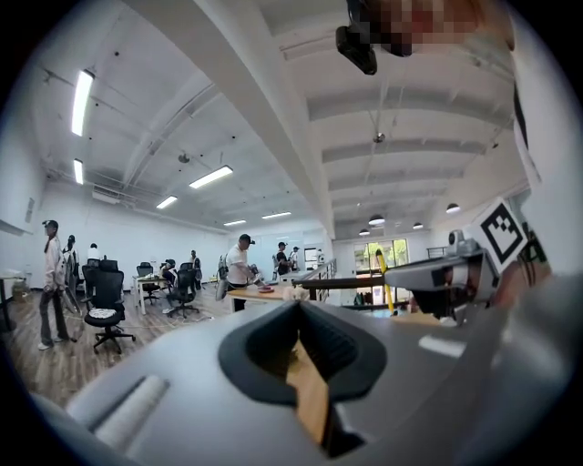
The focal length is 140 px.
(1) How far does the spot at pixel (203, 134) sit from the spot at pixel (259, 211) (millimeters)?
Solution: roughly 4429 mm
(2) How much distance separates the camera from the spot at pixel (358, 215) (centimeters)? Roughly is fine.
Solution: roughly 573 cm
